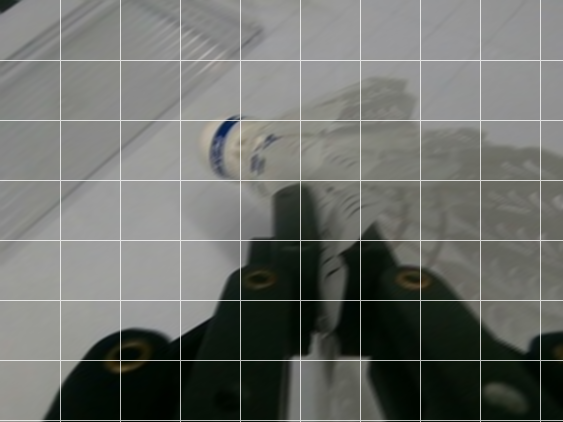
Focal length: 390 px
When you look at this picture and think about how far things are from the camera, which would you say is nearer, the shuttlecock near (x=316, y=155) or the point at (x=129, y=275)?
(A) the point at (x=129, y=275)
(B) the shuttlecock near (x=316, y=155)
B

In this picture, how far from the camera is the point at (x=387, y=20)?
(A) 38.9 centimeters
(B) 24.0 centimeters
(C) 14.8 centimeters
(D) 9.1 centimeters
B

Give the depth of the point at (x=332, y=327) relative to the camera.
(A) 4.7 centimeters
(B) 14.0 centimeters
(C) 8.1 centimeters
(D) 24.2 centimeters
C

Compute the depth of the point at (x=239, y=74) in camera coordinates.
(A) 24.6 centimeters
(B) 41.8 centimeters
A

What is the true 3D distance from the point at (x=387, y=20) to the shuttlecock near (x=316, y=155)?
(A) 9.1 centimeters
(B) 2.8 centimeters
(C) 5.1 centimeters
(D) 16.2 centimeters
D

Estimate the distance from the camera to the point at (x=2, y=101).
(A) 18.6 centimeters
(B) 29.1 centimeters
B

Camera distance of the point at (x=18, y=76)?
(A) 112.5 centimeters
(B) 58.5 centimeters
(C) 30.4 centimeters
C

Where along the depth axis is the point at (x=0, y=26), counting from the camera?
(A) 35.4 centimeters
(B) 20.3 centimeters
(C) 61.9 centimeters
A

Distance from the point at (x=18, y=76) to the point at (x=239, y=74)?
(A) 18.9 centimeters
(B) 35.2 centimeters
A

